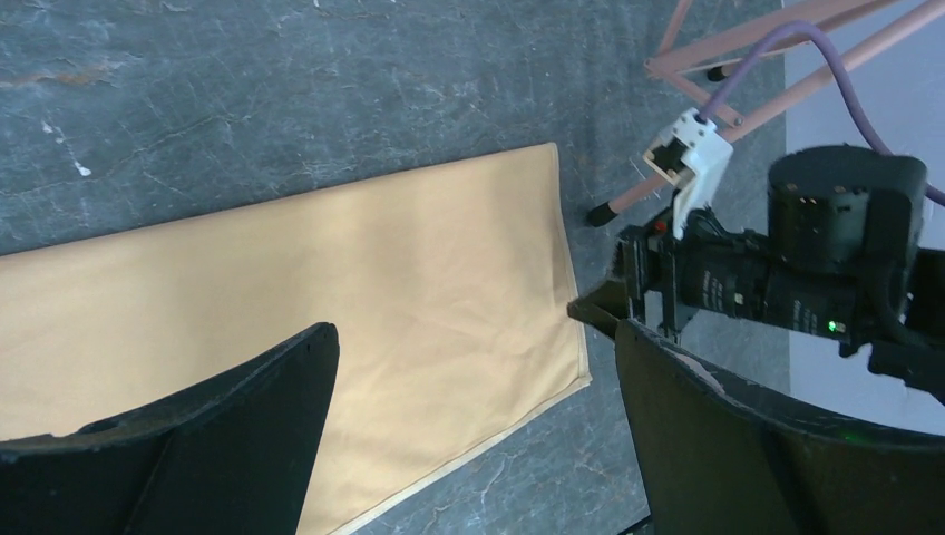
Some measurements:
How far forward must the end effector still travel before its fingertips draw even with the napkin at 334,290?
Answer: 12.3 centimeters
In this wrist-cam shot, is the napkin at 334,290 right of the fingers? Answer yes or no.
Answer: no
